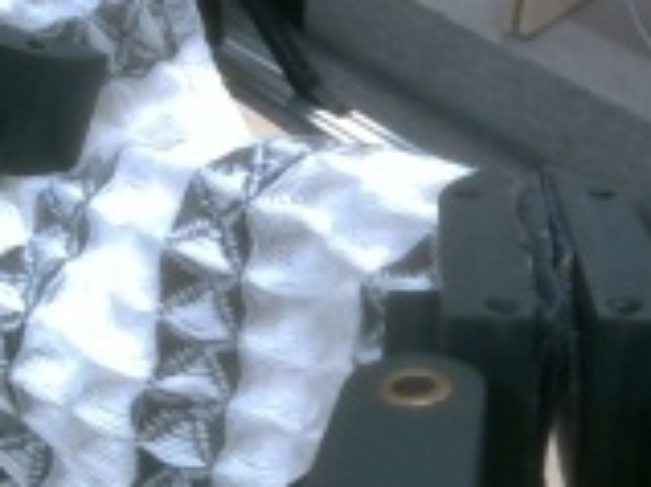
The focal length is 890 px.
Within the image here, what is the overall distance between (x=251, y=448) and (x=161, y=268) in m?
0.033

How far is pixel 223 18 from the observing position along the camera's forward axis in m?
1.731

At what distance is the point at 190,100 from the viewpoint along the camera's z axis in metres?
0.164

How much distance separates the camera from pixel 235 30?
5.739 ft

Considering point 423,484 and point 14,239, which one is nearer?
point 423,484

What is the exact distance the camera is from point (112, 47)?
0.160m

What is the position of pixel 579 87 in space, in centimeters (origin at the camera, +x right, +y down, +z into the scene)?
(50.2, -30.7, 169.6)

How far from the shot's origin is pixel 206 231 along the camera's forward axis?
0.437 feet

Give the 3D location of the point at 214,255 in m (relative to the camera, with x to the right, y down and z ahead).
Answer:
(-0.015, 0.002, 0.130)

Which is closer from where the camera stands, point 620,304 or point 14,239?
point 620,304

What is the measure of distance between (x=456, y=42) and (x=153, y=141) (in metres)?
1.713

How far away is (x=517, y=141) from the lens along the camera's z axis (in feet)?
5.206

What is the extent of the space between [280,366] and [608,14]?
1.951m

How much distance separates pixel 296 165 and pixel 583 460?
0.064 metres

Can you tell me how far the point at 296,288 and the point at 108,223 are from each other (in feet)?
0.158

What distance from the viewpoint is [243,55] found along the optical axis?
67.63 inches

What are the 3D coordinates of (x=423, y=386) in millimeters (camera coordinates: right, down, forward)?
(8, 11, 71)

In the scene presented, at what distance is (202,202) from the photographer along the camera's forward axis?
13.6 cm

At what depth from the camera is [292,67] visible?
1597mm
